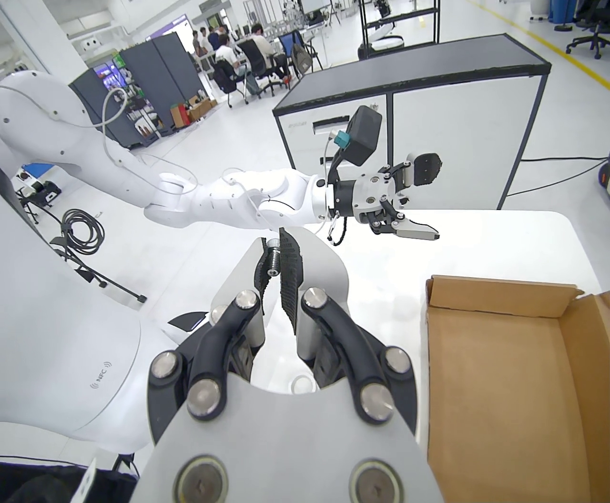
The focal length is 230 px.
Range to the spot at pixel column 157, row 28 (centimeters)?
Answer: 449.0 centimeters
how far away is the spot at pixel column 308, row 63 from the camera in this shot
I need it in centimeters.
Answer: 349.6 centimeters
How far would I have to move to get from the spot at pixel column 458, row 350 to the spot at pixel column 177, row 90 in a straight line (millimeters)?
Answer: 5089 millimeters
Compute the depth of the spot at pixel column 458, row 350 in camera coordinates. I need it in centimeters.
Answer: 35.2 centimeters
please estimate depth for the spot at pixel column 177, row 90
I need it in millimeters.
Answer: 3907 millimeters
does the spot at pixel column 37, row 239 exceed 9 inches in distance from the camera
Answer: Yes
